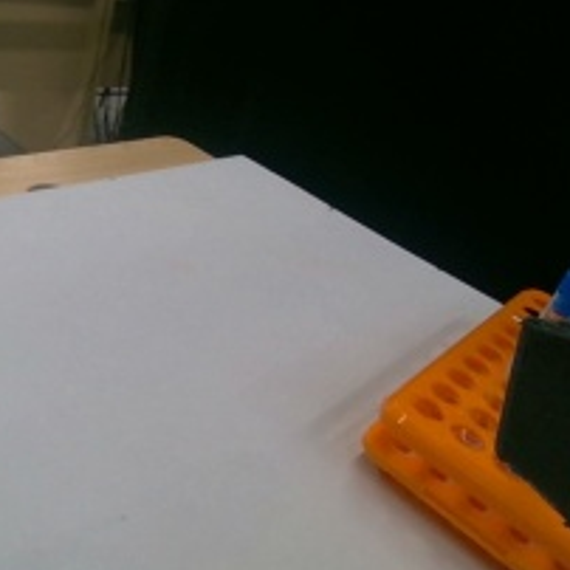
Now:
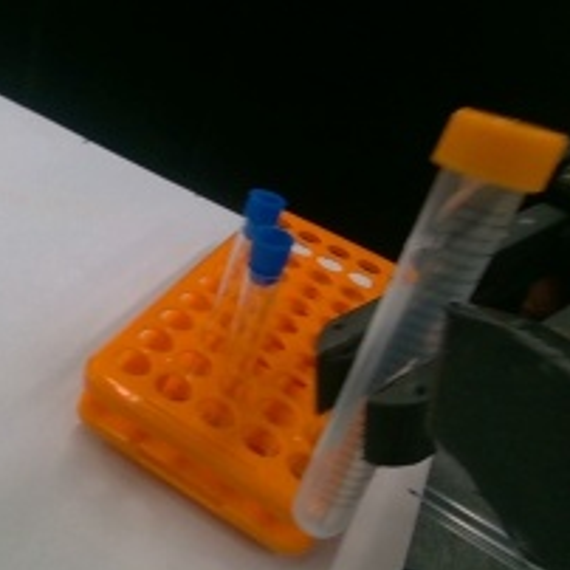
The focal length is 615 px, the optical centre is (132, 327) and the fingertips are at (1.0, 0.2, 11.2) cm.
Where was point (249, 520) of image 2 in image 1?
out of view
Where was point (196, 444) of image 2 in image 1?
[492, 487]
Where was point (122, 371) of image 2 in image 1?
[419, 412]
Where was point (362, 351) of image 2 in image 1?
out of view
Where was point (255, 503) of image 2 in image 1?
[546, 554]
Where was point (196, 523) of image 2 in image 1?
[471, 565]
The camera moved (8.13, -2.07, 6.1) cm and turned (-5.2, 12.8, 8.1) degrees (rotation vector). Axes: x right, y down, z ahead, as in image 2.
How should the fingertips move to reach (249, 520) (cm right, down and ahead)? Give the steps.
Match in image 1: out of view, so can't triangulate
Depth by eye ≈ 26.5 cm
Right of the camera = (x - centre x) × depth / focal length = (249 - 132) × 26.5 / 615 = 5.0 cm
Down from the camera = (y - centre y) × depth / focal length = (520 - 327) × 26.5 / 615 = 8.3 cm
From the fingertips = (right, down, depth) - fingertips = (5.0, 8.3, 26.5) - (1.0, 0.2, 11.2) = (4.0, 8.1, 15.3) cm
Is that point where the fingertips would close? no
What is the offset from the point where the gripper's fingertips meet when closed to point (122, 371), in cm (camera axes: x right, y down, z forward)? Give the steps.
Match in image 1: (419, 412)
Lens distortion: small
Corrected for the turn = (419, 412) rotated by (5.2, -12.8, -8.1) degrees = (269, 323)
Shift in x = 269 - 122 = 147 px
Pixels from centre = 269 - 132 = 137 px
Depth = (focal length × move right - pixels from centre × move ahead) / shift = (615 × 8.13 - 137 × 6.1) / 147 = (4999.95 - 835.7) / 147 = 4164.25 / 147 = 28.3 cm
Right of the camera = (x - centre x) × depth / focal length = (122 - 132) × 28.3 / 615 = -0.5 cm
Down from the camera = (y - centre y) × depth / focal length = (371 - 327) × 28.3 / 615 = 2.0 cm
From the fingertips = (right, down, depth) - fingertips = (-0.5, 2.0, 28.3) - (1.0, 0.2, 11.2) = (-1.5, 1.8, 17.1) cm
Is that point where the fingertips would close? no
